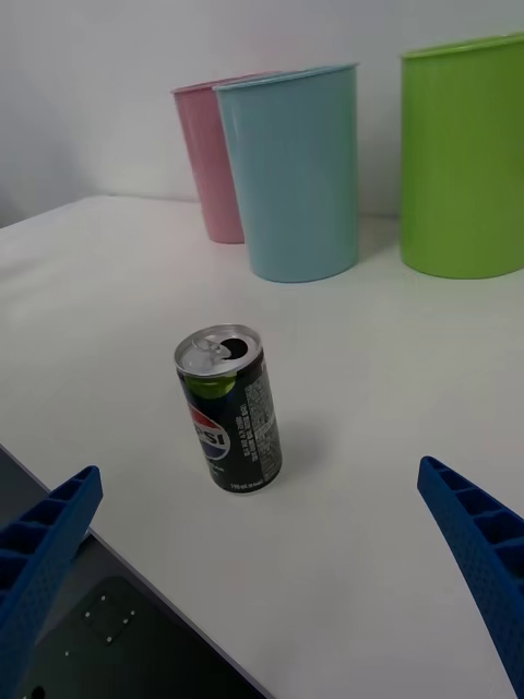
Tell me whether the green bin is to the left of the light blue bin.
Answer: No, the green bin is to the right of the light blue bin.
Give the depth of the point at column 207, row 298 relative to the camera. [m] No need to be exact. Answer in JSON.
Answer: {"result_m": 0.54}
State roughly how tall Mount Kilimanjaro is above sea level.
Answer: Mount Kilimanjaro is about 5,895 metres above sea level.
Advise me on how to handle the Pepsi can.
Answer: Grip gently and keep it upright.
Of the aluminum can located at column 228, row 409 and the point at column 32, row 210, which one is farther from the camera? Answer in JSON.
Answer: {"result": "point at column 32, row 210"}
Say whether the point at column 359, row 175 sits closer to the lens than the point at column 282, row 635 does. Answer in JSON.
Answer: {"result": false}
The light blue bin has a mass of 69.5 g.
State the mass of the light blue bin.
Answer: The light blue bin has a mass of 69.5 g.
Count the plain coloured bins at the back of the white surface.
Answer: There are three bins.
